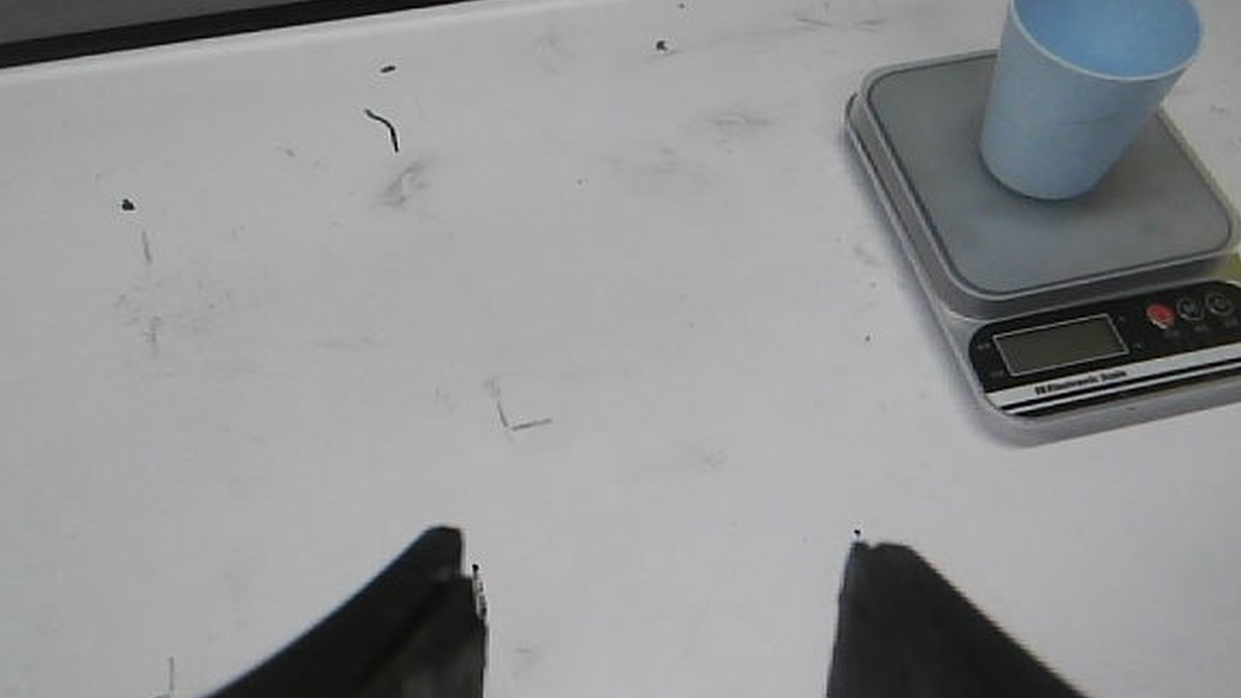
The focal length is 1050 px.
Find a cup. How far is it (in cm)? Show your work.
Pixel: (1102, 33)
Endpoints: (1005, 25), (1143, 123)
Span in pixels = sqrt((1143 - 1005)^2 + (123 - 25)^2) = 169 px
True span ≈ 6.9 cm
Distance = focal length * true span / span in pixels = 1050 * 6.9 / 169 = 42.9 cm
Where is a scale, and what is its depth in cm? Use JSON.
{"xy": [1108, 308], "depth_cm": 46.4}
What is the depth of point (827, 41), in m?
0.587
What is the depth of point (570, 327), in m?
0.475
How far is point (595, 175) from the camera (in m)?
0.526
